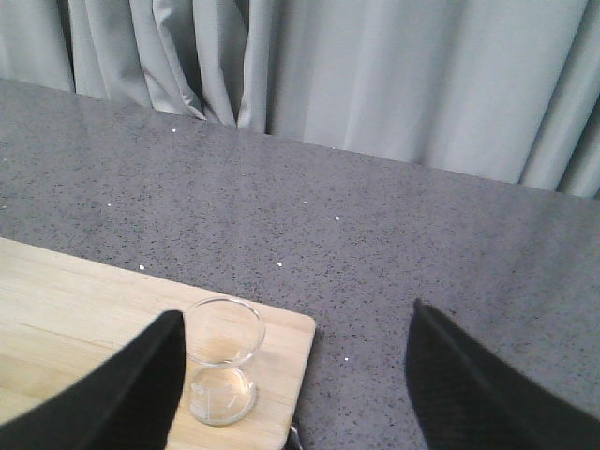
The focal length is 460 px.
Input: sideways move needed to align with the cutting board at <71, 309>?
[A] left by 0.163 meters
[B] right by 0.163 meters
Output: [A] left by 0.163 meters
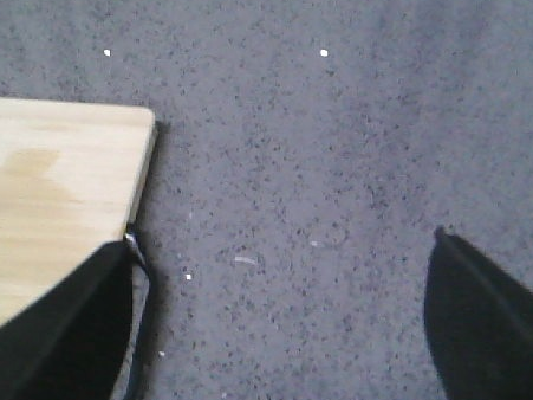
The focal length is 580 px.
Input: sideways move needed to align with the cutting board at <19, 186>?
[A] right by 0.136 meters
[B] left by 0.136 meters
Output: [B] left by 0.136 meters
